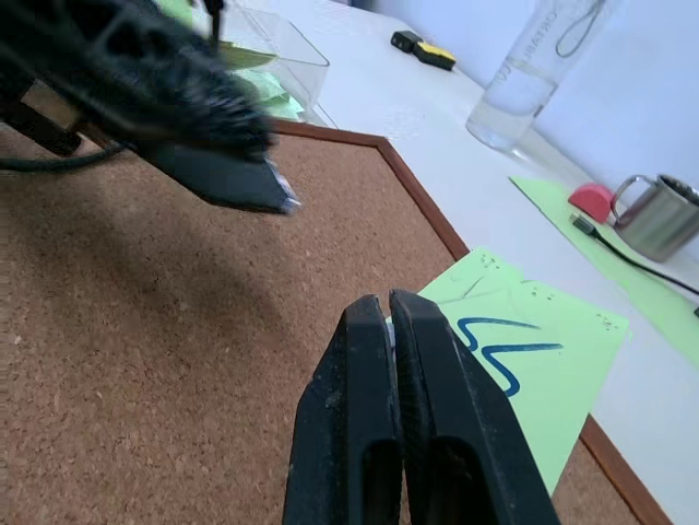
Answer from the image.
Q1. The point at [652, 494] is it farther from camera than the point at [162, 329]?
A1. Yep

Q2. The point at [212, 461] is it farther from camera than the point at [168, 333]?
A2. Nope

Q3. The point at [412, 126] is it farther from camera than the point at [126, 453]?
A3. Yep

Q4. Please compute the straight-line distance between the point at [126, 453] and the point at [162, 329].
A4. Straight line: 49 mm.

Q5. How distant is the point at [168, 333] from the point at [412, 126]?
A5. Best guess: 367 mm.

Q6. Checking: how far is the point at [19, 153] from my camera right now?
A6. Maybe 208 mm.

